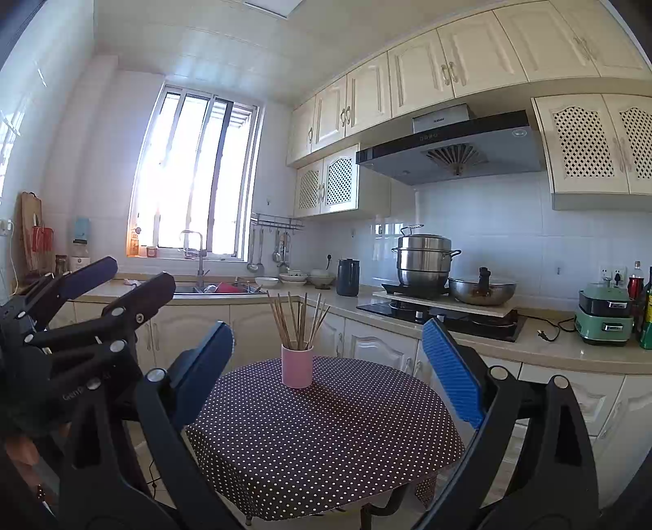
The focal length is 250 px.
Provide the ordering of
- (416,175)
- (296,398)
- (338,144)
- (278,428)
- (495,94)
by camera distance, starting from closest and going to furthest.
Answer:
(278,428)
(296,398)
(495,94)
(416,175)
(338,144)

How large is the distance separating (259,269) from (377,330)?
3.835 ft

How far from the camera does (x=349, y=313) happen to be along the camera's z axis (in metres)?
1.129

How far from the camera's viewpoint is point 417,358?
2.701 ft

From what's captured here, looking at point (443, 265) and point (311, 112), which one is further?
point (311, 112)

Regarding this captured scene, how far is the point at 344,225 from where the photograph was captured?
6.760 ft

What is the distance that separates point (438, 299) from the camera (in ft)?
3.242

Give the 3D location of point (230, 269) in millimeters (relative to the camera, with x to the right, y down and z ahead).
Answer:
(-711, 134, 1760)

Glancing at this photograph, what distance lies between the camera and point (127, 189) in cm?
124.5

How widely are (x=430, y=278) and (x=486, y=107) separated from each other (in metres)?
0.855

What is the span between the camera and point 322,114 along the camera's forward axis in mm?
1650

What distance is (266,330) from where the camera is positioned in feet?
4.371

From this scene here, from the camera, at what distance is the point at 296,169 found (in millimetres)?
2080

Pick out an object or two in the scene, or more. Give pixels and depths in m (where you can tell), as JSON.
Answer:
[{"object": "beige stone countertop", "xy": [530, 347], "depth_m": 0.547}, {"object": "stacked stainless steamer pot", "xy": [424, 261], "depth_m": 1.075}, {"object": "lidded steel wok", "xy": [483, 290], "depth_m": 0.785}, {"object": "green appliance", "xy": [605, 316]}, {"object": "grey range hood", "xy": [452, 151], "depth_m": 0.984}, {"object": "pink cylindrical cup", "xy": [298, 366], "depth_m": 0.562}]

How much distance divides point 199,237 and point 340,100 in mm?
1319

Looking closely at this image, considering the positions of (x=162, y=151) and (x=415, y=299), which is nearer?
(x=415, y=299)

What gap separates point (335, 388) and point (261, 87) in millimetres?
2089

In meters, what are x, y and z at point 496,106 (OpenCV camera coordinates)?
(0.767, -0.658, 0.802)
